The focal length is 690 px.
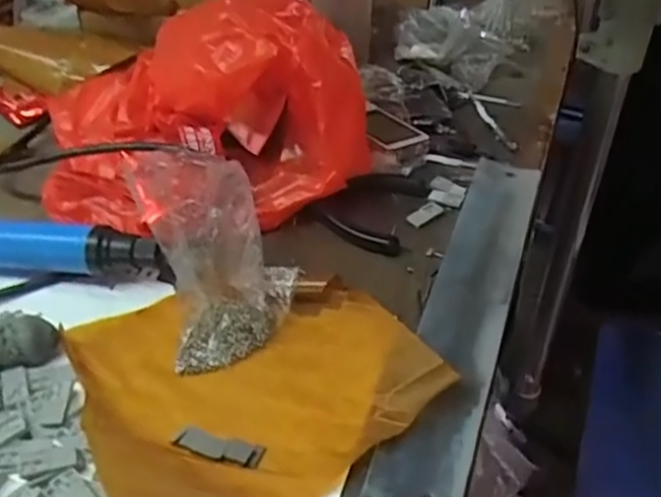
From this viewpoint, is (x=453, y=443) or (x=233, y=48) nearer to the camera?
(x=453, y=443)

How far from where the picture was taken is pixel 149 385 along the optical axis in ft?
1.410

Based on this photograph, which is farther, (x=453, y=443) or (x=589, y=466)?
(x=589, y=466)

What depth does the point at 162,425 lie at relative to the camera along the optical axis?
40.4 centimetres

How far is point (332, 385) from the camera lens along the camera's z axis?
424mm

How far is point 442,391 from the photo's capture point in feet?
1.292

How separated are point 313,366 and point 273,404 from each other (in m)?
0.038

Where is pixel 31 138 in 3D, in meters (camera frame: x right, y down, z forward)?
(-0.289, -0.106, 0.671)

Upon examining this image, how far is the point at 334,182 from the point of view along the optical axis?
21.17 inches

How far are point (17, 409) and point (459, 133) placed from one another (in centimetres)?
43.6

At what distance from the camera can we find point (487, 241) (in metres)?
0.518

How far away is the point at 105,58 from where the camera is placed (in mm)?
697

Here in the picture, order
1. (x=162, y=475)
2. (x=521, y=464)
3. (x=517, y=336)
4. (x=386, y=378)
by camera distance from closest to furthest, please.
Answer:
(x=162, y=475)
(x=386, y=378)
(x=521, y=464)
(x=517, y=336)

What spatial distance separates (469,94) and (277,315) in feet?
1.199

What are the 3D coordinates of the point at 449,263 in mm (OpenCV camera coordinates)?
(85, 11, 494)

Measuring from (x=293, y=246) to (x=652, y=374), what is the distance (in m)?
0.828

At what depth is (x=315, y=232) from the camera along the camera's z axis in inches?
21.55

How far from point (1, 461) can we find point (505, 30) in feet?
2.251

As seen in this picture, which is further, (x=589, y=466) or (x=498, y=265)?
(x=589, y=466)

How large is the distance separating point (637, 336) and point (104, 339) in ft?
3.216

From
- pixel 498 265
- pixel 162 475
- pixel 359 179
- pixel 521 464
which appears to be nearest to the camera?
pixel 162 475

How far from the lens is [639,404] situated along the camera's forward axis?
42.56 inches

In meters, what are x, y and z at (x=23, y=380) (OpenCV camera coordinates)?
(-0.185, 0.079, 0.425)
